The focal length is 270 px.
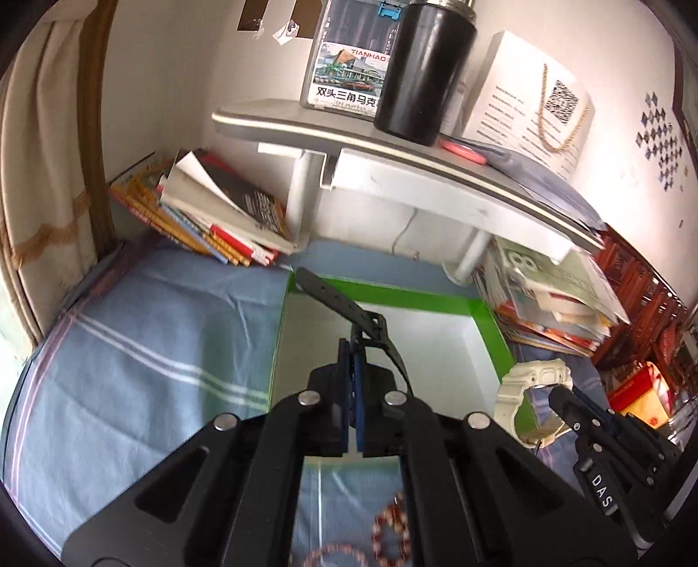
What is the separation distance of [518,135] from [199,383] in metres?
0.507

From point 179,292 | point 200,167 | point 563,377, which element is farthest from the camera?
point 179,292

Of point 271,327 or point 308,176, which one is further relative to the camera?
point 308,176

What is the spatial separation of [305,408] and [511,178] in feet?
0.952

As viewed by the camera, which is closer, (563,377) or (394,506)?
(563,377)

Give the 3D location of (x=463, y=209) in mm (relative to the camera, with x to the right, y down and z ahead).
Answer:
(88, -52, 189)

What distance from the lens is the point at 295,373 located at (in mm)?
274

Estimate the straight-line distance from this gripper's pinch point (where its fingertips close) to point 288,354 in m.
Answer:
0.177

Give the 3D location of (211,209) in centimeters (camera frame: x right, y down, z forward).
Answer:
(-18.0, -8.9, 31.1)

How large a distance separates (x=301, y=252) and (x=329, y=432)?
1.357ft

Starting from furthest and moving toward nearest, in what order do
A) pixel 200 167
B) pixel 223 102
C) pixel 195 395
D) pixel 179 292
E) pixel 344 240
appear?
pixel 344 240 → pixel 223 102 → pixel 179 292 → pixel 200 167 → pixel 195 395

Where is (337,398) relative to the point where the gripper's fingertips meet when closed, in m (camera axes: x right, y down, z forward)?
(-0.003, 0.004, -0.051)

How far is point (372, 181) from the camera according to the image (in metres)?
0.179

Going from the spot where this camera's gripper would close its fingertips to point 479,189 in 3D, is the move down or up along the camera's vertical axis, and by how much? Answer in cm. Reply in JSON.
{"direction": "up", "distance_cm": 10.4}

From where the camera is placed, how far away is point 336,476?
0.663 ft

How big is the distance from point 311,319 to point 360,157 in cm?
21.5

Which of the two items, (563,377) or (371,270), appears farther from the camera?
(371,270)

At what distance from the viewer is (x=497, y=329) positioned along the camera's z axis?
0.310 meters

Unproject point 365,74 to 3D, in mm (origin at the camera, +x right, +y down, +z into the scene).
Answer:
(18, -219, 229)

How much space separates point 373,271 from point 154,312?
36.4cm

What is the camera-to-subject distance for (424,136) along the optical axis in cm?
21.8

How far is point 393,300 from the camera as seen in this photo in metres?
0.335

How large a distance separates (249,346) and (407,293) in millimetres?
201

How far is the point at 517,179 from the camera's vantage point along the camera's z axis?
23.2cm

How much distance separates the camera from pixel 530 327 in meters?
0.402

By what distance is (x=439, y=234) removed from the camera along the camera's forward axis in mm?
535

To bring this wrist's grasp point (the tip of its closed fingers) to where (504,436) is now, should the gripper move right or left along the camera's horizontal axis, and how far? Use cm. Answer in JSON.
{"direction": "right", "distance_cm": 4.2}
